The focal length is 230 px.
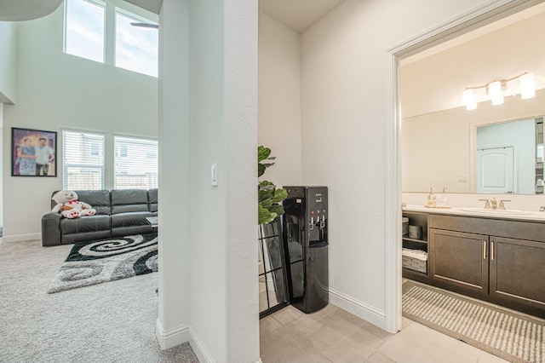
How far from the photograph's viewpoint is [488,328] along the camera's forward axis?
179cm

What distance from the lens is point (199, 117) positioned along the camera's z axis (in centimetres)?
142

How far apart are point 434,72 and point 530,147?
1.35 meters

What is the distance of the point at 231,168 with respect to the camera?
1.14 metres

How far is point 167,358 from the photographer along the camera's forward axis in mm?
1449

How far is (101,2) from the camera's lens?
5102 mm

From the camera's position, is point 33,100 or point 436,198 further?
point 33,100

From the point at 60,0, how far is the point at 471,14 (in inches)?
122

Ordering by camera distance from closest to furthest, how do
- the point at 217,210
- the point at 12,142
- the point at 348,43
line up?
the point at 217,210 < the point at 348,43 < the point at 12,142

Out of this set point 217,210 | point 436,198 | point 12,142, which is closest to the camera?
point 217,210

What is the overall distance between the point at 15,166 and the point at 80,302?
388cm

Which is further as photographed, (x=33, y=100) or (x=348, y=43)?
(x=33, y=100)

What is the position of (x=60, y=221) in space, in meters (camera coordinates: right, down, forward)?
(-3.66, 0.70, 3.94)

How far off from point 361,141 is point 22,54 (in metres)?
6.12

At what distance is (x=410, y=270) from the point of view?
2.73 meters

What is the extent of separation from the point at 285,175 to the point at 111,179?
4.64m

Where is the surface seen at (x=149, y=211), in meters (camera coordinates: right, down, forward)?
(-2.75, 0.68, 5.10)

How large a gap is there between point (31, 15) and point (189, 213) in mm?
2374

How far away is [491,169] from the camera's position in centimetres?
256

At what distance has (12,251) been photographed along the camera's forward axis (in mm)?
3547

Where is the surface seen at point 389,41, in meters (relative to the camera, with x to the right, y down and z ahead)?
(0.93, -1.11, 1.81)

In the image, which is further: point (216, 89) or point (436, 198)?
point (436, 198)

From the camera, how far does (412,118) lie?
321cm
